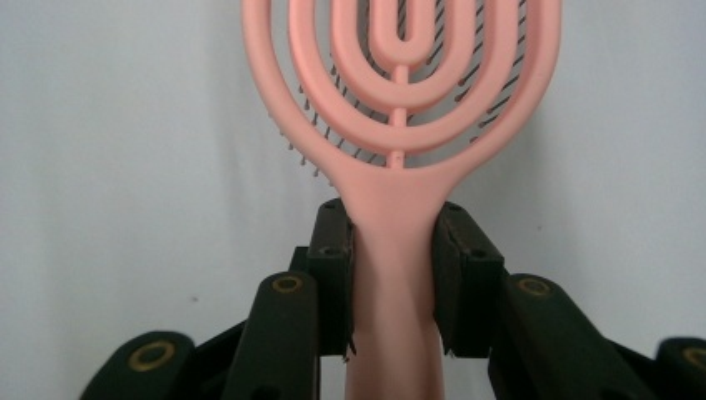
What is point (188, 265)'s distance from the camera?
132 mm

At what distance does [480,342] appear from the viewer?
0.230 ft

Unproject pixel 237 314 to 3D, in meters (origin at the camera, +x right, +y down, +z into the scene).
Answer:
(-0.042, 0.042, 0.132)

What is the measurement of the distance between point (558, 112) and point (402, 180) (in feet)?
0.341

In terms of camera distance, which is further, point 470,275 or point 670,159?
point 670,159

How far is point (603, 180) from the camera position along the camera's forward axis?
14.4 cm

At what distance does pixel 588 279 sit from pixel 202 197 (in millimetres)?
152

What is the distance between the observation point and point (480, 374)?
131 mm

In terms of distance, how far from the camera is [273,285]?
67 mm

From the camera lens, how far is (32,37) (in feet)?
0.440

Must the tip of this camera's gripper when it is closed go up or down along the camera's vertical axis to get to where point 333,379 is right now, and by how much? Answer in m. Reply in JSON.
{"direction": "down", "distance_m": 0.052}

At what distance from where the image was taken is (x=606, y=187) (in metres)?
0.144

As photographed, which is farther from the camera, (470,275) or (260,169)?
(260,169)

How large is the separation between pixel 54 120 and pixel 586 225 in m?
0.207

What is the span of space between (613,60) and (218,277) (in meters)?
0.179

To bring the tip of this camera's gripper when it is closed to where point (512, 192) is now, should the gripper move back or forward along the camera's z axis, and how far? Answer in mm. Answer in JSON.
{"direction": "forward", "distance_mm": 30}

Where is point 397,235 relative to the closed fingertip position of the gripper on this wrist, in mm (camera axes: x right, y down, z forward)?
(1, 1, -35)

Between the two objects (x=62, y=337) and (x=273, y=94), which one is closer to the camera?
(x=273, y=94)

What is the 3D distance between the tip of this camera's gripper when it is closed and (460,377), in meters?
0.068

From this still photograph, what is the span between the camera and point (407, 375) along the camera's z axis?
2.94 inches

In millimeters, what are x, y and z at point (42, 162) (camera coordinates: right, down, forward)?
(-113, -14, 131)

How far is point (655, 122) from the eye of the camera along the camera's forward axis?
147 mm

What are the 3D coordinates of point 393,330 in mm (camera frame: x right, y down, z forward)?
(9, 28, 76)

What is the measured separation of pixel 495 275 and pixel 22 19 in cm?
18.3

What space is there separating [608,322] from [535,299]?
10.8 centimetres
